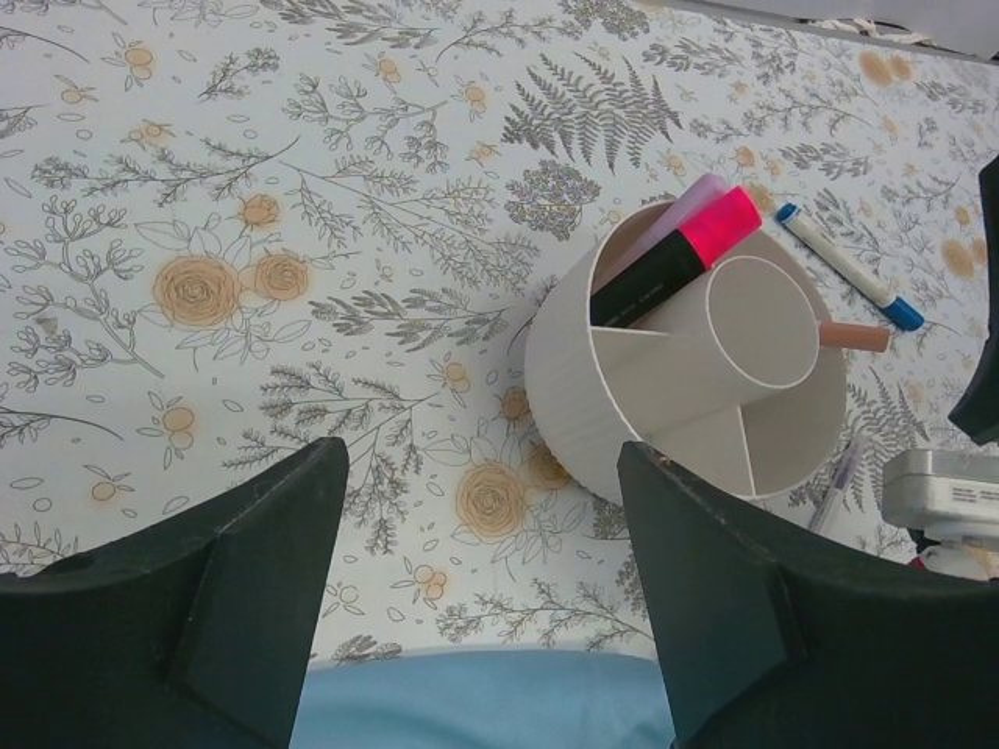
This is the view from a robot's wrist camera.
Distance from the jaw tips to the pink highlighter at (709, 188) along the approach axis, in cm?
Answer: 16.4cm ahead.
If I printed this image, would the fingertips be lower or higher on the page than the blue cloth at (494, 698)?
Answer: The fingertips are higher in the image.
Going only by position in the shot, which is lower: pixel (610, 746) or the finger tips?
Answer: In the shot, pixel (610, 746) appears lower than the finger tips.
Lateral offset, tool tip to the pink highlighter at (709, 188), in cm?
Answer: About 10.2cm to the right, I think.
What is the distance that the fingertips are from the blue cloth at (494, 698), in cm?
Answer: About 17.0cm straight-line.
